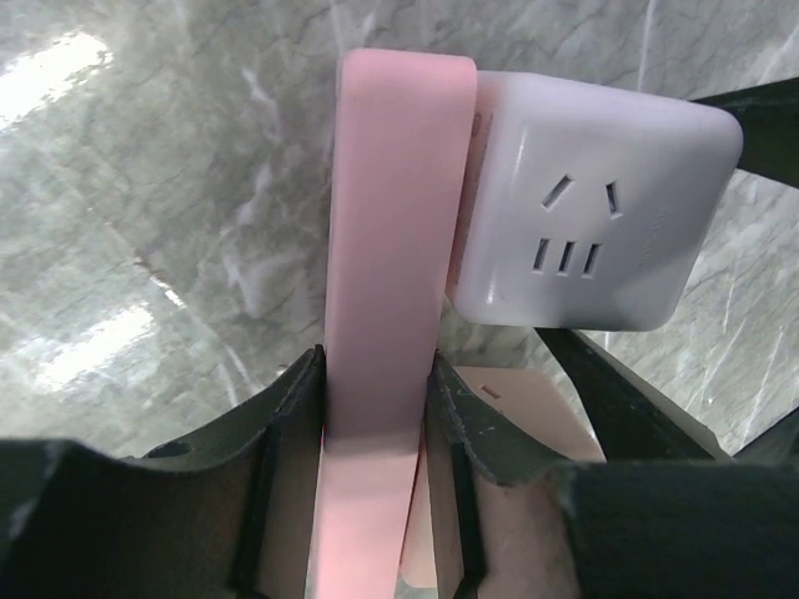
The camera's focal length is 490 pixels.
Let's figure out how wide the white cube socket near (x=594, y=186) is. Approximately 5.9 cm.
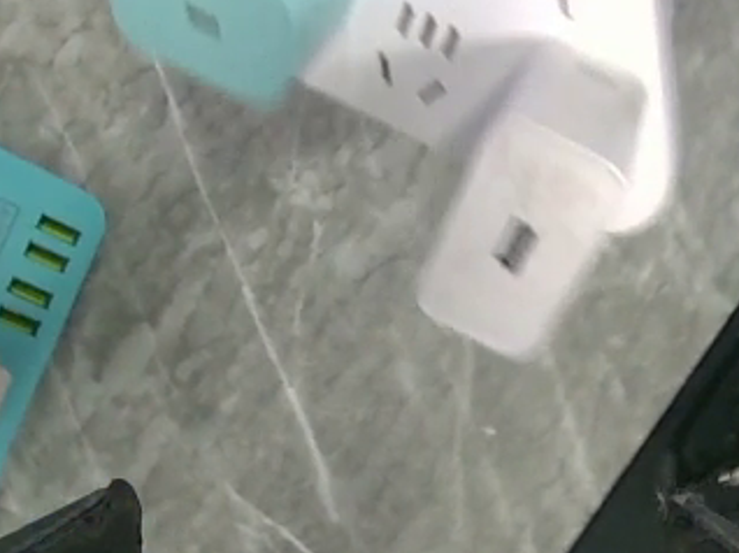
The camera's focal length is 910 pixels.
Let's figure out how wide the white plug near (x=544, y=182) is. Approximately 3.1 cm.
